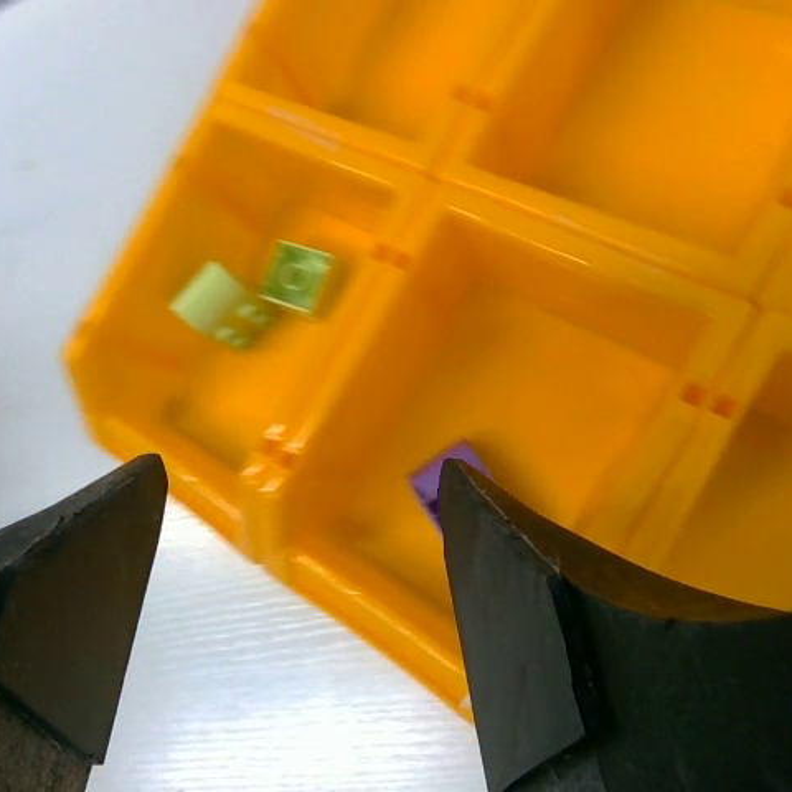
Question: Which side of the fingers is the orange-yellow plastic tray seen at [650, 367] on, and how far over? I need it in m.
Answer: 0.146 metres right

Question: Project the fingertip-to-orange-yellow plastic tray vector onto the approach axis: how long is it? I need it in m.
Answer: 0.106 metres

